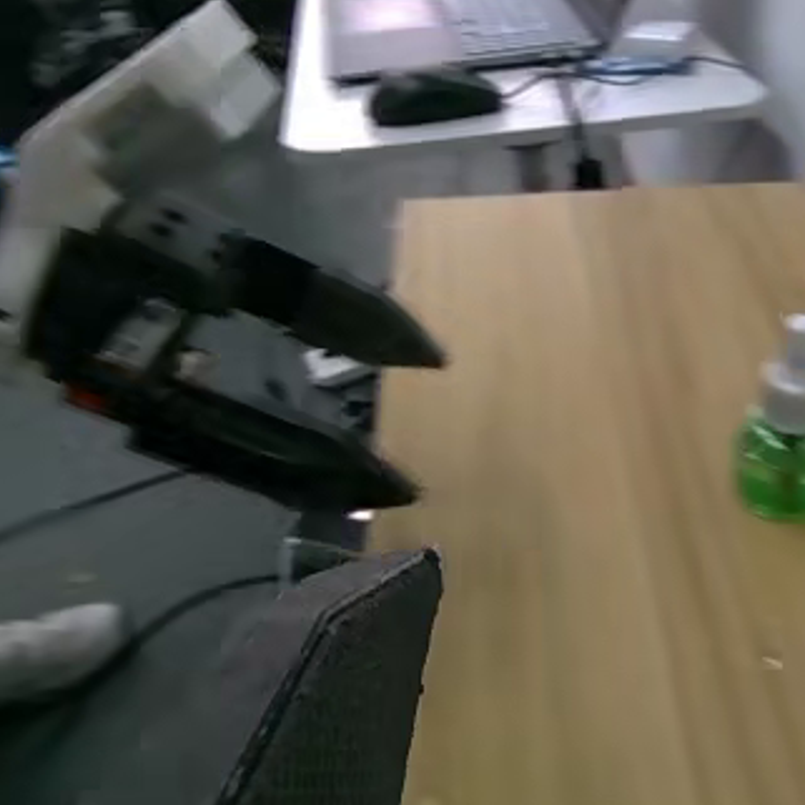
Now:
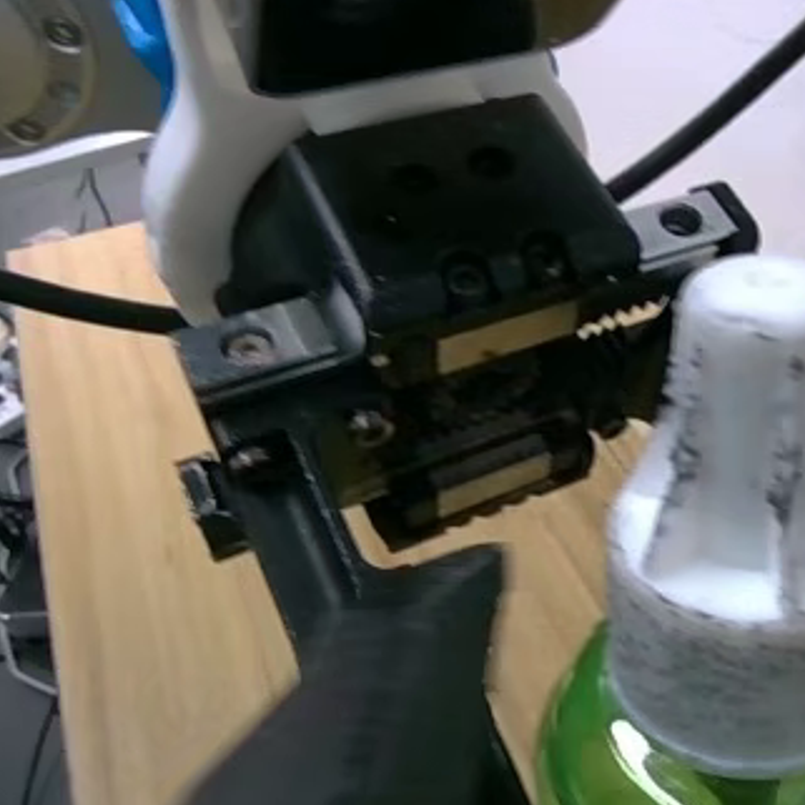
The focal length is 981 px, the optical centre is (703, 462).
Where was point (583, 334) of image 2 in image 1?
moved
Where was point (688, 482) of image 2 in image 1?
moved
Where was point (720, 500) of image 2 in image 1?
moved
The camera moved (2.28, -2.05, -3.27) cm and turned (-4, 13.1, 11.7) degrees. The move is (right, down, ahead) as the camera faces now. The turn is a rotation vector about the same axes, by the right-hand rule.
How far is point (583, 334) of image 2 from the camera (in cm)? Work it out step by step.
In image 1: it moved, so can't triangulate
Depth by eye ≈ 13.8 cm
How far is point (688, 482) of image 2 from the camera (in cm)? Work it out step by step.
In image 1: it moved, so can't triangulate
Depth by eye ≈ 8.8 cm
